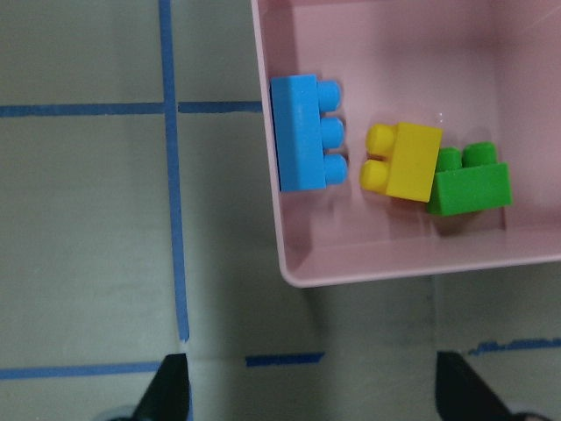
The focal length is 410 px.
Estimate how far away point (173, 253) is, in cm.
37.5
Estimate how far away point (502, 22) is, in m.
0.357
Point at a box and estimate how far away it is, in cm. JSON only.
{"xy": [468, 67], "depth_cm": 36.2}
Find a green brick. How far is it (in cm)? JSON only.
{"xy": [466, 189], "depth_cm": 35.7}
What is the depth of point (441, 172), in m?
0.356
